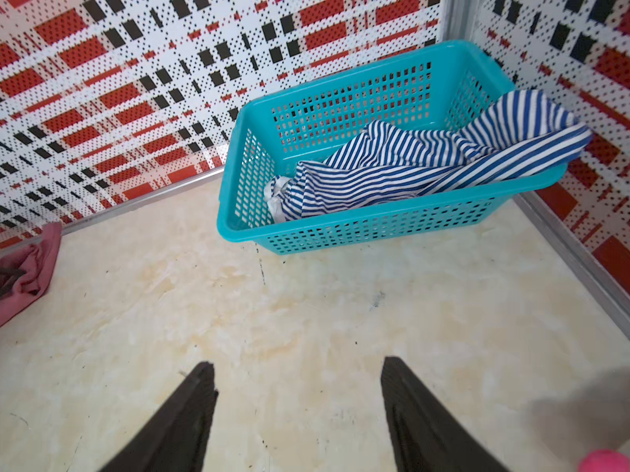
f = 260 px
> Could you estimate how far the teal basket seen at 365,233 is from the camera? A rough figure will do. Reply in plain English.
Approximately 338 mm.
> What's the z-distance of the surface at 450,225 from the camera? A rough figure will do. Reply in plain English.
Its depth is about 354 mm.
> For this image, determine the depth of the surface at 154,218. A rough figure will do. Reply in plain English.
About 501 mm.
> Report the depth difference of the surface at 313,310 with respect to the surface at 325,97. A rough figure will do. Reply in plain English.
Something like -81 mm.
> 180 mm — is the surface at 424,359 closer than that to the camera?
Nope
